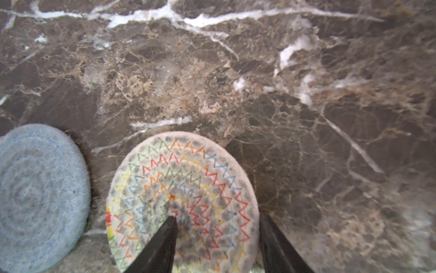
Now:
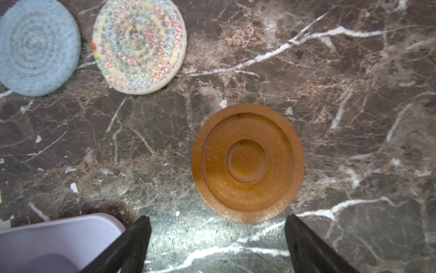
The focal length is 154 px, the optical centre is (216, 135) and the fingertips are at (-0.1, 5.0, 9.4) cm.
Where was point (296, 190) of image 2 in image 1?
out of view
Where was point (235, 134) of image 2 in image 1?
out of view
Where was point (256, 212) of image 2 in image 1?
out of view
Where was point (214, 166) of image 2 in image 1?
out of view
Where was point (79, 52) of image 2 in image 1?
[86, 217]
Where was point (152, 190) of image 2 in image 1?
out of view
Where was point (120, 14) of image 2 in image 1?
[152, 172]
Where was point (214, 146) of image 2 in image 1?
out of view
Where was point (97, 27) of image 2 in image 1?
[114, 188]
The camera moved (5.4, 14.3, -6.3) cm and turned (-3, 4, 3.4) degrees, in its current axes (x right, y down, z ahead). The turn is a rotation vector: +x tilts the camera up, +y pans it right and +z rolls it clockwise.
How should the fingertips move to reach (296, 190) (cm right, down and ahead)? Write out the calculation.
Same point in image 1: out of view, so can't triangulate
Depth by eye ≈ 14.9 cm
Right of the camera ≈ 7.8 cm
Down from the camera ≈ 5.0 cm
Offset = (right, down, depth) − fingertips = (7.8, 5.0, 14.9) − (-0.1, 5.0, 9.4) = (7.9, 0.0, 5.5) cm
Between the fingers? no
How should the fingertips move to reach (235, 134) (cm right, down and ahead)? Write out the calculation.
Same point in image 1: out of view, so can't triangulate
Depth by eye ≈ 15.5 cm
Right of the camera = (x − centre x) × depth ÷ focal length = (235 − 216) × 15.5 ÷ 154 = 1.9 cm
Down from the camera = (y − centre y) × depth ÷ focal length = (134 − 135) × 15.5 ÷ 154 = -0.1 cm
Offset = (right, down, depth) − fingertips = (1.9, -0.1, 15.5) − (-0.1, 5.0, 9.4) = (2.0, -5.1, 6.1) cm
Between the fingers? no
